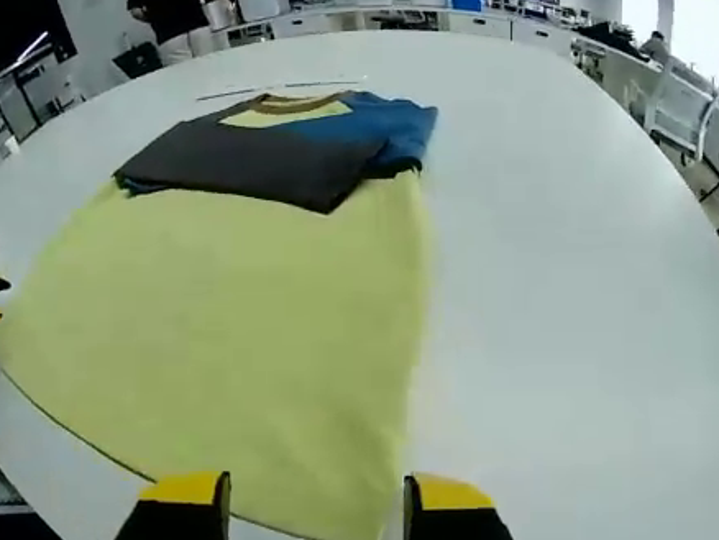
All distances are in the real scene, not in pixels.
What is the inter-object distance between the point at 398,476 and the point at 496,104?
42.3cm

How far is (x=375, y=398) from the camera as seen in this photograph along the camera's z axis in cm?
14.1

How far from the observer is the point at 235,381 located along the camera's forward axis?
0.149 m

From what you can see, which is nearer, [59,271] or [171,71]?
[59,271]

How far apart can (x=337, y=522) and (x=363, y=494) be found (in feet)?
0.050

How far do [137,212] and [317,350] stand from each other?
9.08 inches

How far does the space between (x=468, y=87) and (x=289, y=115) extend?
0.252 meters

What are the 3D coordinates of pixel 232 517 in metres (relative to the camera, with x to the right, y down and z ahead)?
(-0.048, 0.098, 0.105)

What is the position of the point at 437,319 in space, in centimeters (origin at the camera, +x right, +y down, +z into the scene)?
(3.9, 2.4, 16.8)

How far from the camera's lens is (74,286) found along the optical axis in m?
0.207

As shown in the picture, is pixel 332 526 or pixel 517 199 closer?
pixel 332 526

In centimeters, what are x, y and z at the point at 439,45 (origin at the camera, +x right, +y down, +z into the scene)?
(20.0, -52.1, 66.4)

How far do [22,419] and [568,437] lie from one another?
1.033 feet

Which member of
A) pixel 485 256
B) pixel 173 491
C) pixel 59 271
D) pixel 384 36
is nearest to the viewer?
pixel 173 491

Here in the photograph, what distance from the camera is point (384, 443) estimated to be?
126 millimetres

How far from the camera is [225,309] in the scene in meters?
0.180

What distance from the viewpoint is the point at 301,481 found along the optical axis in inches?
4.59

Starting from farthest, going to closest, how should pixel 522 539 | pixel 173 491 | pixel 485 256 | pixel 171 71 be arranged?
pixel 171 71 → pixel 485 256 → pixel 522 539 → pixel 173 491

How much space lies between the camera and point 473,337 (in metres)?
0.160

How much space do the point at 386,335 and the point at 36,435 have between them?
0.220 meters

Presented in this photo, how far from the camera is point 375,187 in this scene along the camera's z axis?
9.84 inches

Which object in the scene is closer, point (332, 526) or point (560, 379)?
point (332, 526)

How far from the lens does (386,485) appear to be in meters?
0.115
